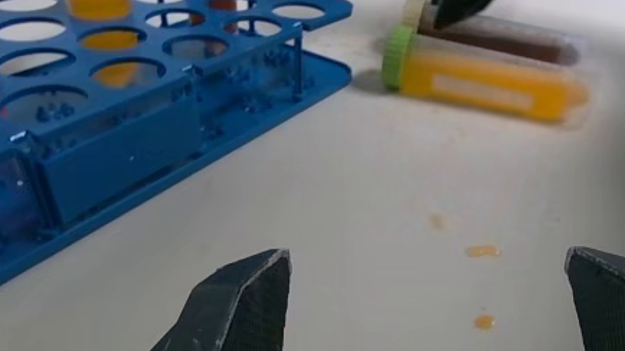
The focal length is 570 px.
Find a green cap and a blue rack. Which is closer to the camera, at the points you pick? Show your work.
Green cap: at (399, 43), depth: about 31.1 cm
Blue rack: at (77, 131), depth: about 19.4 cm
Compare the depths: 19.4 < 31.1
Closer to the camera: blue rack
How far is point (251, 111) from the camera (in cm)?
28.8
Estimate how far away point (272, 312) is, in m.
0.09
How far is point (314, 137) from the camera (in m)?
0.28
